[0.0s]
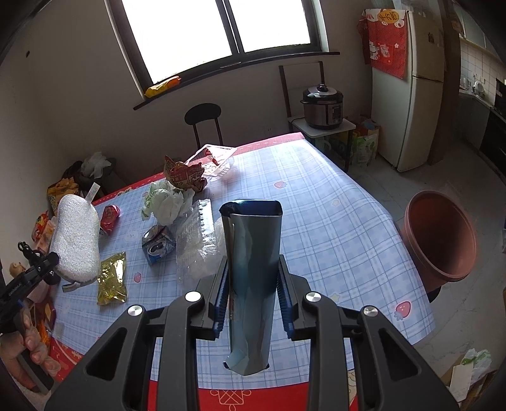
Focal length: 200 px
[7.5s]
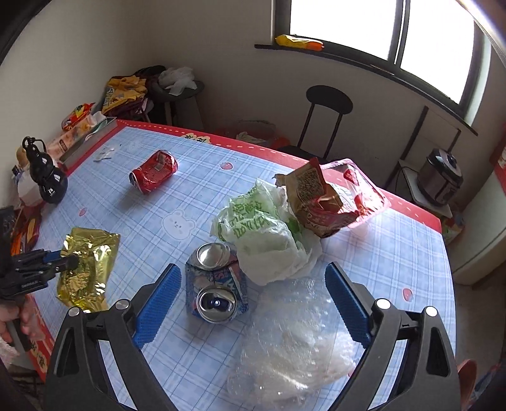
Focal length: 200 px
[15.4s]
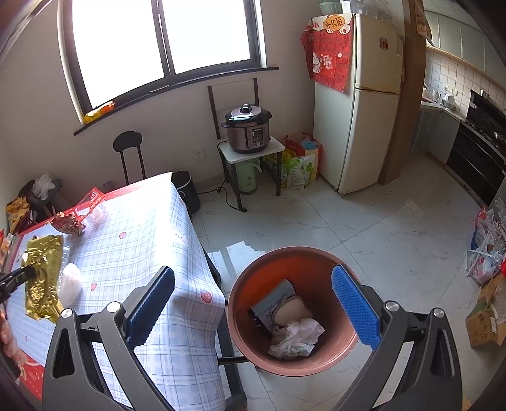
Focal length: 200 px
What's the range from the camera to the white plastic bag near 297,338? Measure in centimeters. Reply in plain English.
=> The range from the camera to the white plastic bag near 297,338 is 32.4 cm.
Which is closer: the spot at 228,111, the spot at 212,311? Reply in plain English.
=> Comparing the spot at 228,111 with the spot at 212,311, the nearer to the camera is the spot at 212,311.
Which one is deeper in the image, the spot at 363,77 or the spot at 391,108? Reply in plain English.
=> For the spot at 391,108 versus the spot at 363,77, the deeper object is the spot at 391,108.
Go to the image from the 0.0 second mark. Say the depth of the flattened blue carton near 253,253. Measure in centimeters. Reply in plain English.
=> The distance from the camera to the flattened blue carton near 253,253 is 9.5 cm.
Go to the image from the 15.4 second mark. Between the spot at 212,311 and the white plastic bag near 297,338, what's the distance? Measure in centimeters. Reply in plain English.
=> The straight-line distance between the spot at 212,311 and the white plastic bag near 297,338 is 18.0 cm.
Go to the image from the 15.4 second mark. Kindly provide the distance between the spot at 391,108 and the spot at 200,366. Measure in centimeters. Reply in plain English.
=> From the spot at 391,108 to the spot at 200,366 it is 162.7 cm.
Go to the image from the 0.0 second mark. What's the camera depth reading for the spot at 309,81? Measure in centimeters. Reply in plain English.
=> The camera's distance to the spot at 309,81 comes out to 120.2 cm.
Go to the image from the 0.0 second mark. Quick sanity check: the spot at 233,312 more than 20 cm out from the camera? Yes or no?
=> no
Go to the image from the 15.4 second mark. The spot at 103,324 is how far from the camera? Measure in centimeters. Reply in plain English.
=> Measured from the camera, the spot at 103,324 is 5.0 cm away.
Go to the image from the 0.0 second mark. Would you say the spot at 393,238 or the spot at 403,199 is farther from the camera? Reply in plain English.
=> Looking at the spot at 393,238 and the spot at 403,199, the one further back is the spot at 403,199.
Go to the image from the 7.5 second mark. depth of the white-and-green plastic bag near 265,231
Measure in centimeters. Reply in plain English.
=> The camera is separated from the white-and-green plastic bag near 265,231 by 20.3 cm.
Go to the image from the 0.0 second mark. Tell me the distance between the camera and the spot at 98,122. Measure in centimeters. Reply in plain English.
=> The range from the camera to the spot at 98,122 is 96.6 cm.
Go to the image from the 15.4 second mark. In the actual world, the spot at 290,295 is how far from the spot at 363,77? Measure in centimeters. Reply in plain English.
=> The distance from the spot at 290,295 to the spot at 363,77 is 116.3 cm.
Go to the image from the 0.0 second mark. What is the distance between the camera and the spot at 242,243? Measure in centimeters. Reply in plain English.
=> The distance between the lens and the spot at 242,243 is 9.6 cm.
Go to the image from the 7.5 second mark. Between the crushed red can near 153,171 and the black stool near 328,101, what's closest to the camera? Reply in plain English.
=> Of the two, the crushed red can near 153,171 and the black stool near 328,101, the one nearest the camera is the crushed red can.
